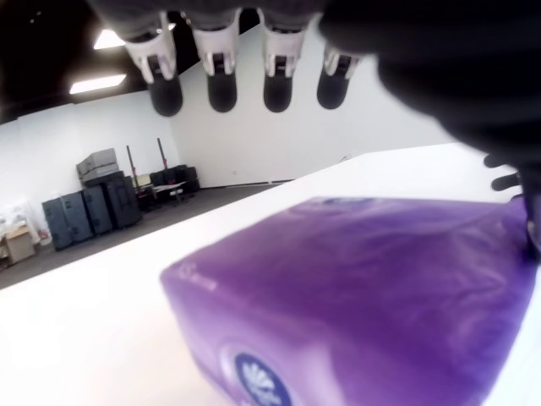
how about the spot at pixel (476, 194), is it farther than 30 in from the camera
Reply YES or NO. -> NO
